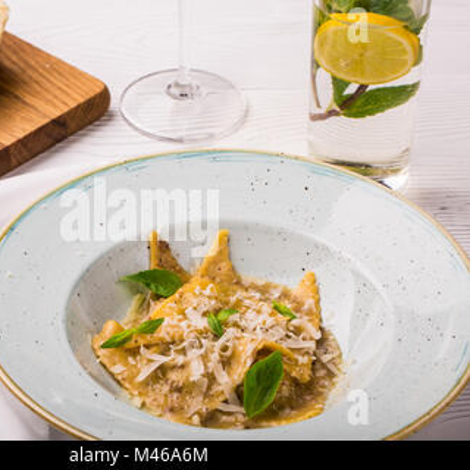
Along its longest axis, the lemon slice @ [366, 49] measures 2.4 inches.
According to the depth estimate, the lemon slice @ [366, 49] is 32.1 inches from the camera.
